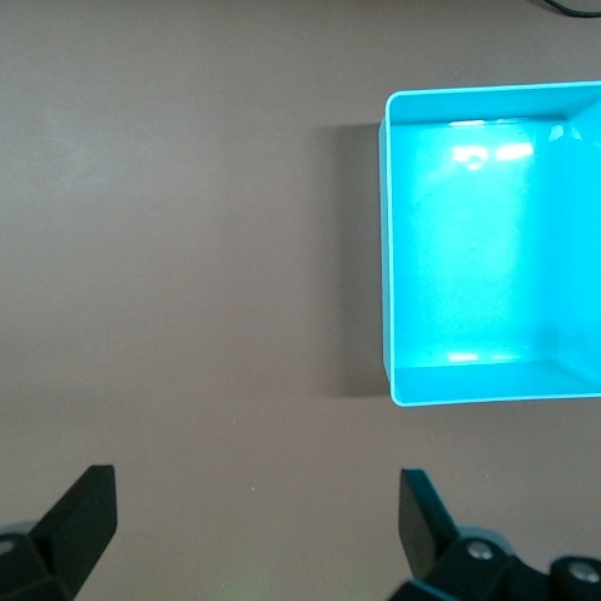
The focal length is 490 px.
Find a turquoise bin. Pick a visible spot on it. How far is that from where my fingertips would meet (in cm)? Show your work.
Where the fingertips would meet: at (262, 478), depth ≈ 16.4 cm
Turquoise bin: at (505, 180), depth ≈ 58.0 cm
Forward = object depth − fingertip depth = 58.0 − 16.4 = 41.6 cm
Right of the fingertips ≈ 26.4 cm
Down from the fingertips ≈ -20.6 cm
Total distance = √(forward² + right² + down²) = √(41.6² + 26.4² + (-20.6)²) = 53.4 cm
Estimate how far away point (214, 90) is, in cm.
56.4
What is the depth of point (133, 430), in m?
0.635
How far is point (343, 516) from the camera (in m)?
0.655
